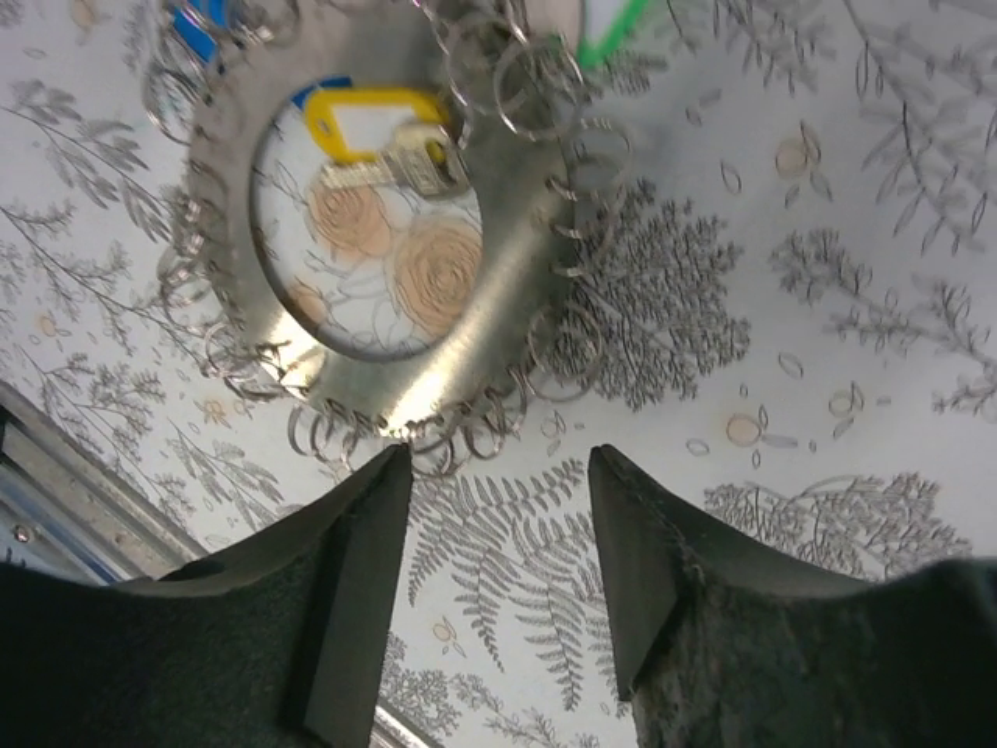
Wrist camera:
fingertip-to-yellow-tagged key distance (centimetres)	10.6
